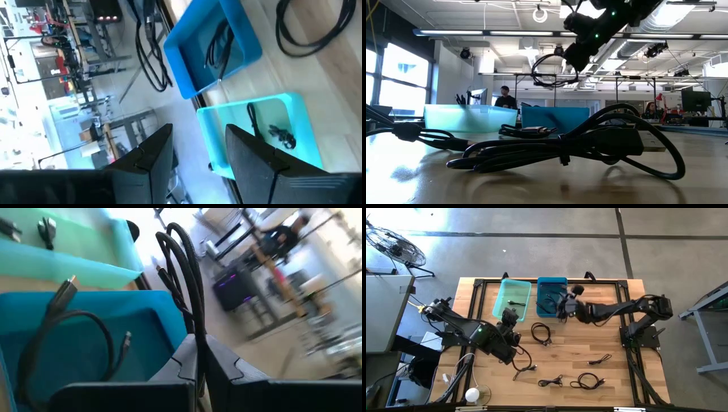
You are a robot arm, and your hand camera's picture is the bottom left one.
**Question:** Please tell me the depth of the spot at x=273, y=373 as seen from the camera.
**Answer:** 9 ft

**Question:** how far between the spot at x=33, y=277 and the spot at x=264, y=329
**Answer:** 10 ft

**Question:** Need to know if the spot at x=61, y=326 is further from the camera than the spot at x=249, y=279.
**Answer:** no

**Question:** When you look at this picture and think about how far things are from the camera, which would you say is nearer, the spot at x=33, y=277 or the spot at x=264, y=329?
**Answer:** the spot at x=33, y=277

